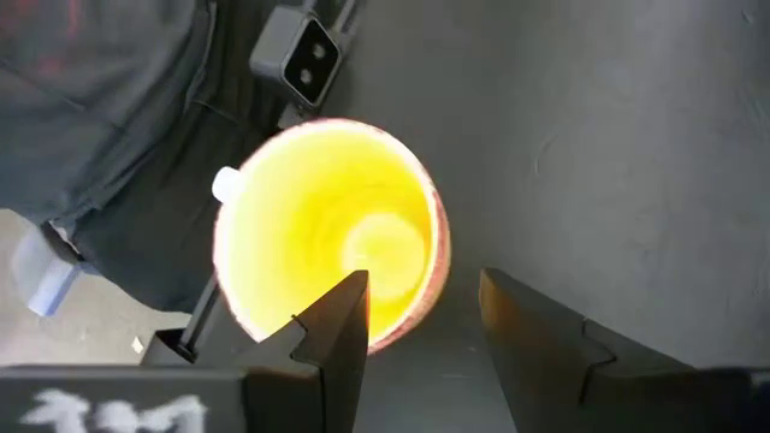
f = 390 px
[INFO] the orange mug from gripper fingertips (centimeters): 7.5
